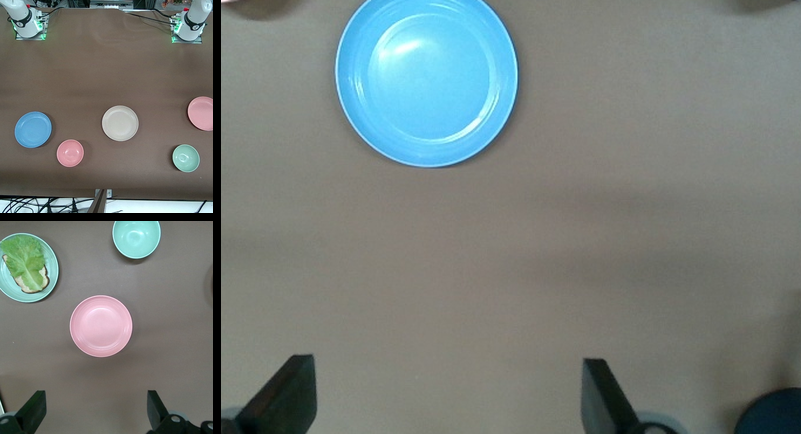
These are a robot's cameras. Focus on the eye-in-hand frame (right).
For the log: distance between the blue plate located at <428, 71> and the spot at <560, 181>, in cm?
20.2 cm
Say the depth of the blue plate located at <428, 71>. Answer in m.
0.505 m
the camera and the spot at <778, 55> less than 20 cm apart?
no
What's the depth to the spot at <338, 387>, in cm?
61.3 cm
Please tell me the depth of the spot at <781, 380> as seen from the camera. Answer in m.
0.662 m
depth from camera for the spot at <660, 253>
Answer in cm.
59.4 cm
